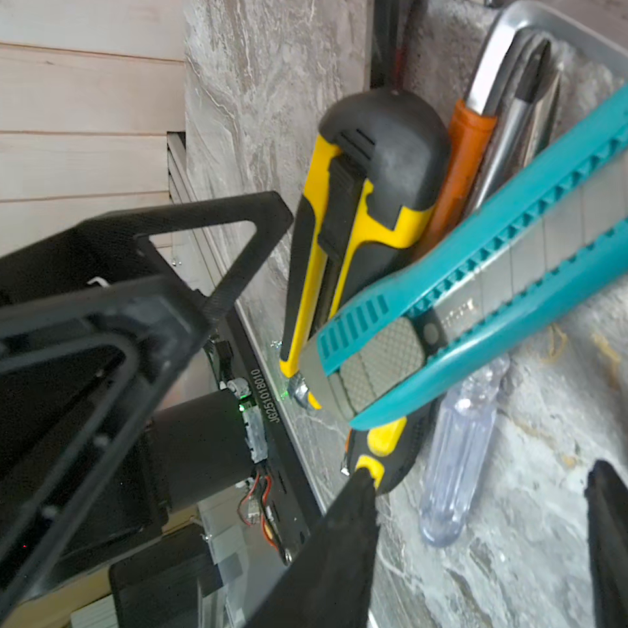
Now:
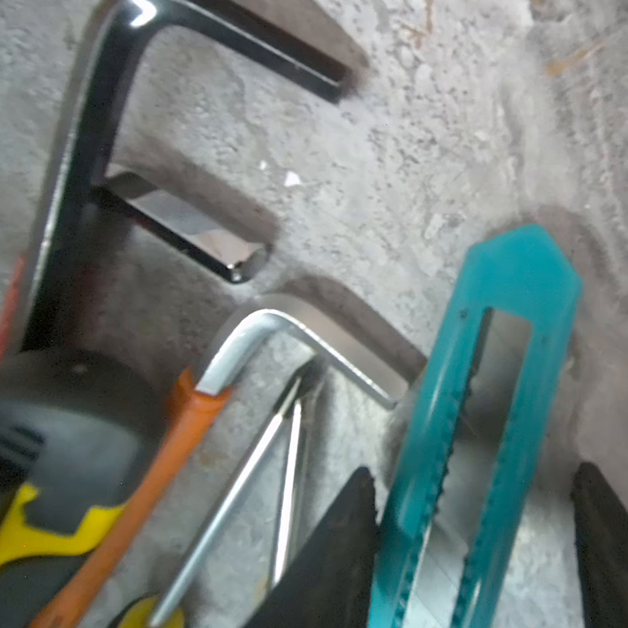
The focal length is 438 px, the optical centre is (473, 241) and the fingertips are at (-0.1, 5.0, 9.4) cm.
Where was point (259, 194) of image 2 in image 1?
out of view
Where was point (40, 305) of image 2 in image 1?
[377, 71]
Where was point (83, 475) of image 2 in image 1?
[396, 178]
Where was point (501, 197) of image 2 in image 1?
out of view
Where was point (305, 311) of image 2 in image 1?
out of view
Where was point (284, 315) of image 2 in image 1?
[537, 3]
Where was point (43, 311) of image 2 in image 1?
[377, 77]
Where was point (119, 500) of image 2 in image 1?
[423, 204]
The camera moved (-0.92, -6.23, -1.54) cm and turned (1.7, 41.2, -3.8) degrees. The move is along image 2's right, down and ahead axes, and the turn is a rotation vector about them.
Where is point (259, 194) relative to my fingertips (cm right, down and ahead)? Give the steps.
In image 1: out of view, so can't triangulate
Depth ≈ 10.1 cm
Right of the camera = (x - centre x) · depth / focal length = (259 - 473) · 10.1 / 438 = -4.9 cm
Down from the camera = (y - centre y) · depth / focal length = (194 - 241) · 10.1 / 438 = -1.1 cm
Offset = (right, down, depth) - fingertips = (-4.9, -1.1, 10.1) - (-0.1, 5.0, 9.4) = (-4.8, -6.1, 0.7) cm
Is that point where the fingertips would close? no
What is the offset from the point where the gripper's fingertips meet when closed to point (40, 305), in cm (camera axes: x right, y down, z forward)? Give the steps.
In image 1: (377, 71)
Lens distortion: small
Corrected for the turn = (377, 71) rotated by (-1.7, -41.2, 3.8) degrees = (-88, -37)
Parallax in y = -37 - 305 = -342 px
Pixels from centre = -37 - 241 = -278 px
Depth = (focal length · move down - pixels from centre · move ahead) / parallax = (438 · (-6.23) - (-278) · (-1.54)) / (-342) = (-2728.74 - 428.12) / (-342) = -3156.86 / (-342) = 9.2 cm
Right of the camera = (x - centre x) · depth / focal length = (40 - 473) · 9.2 / 438 = -9.1 cm
Down from the camera = (y - centre y) · depth / focal length = (305 - 241) · 9.2 / 438 = 1.3 cm
Offset = (right, down, depth) - fingertips = (-9.1, 1.3, 9.2) - (-0.1, 5.0, 9.4) = (-9.0, -3.7, -0.2) cm
Is that point where the fingertips would close? no
